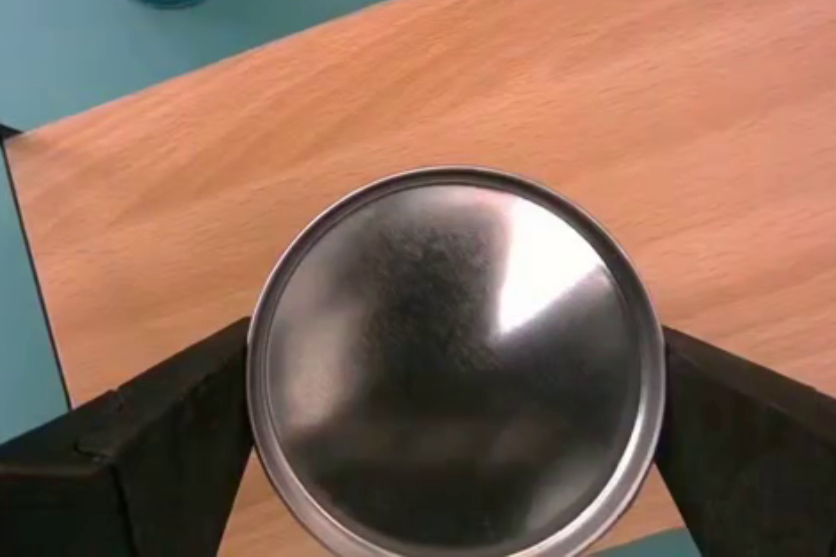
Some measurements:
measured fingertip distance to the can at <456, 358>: 0.015 m.
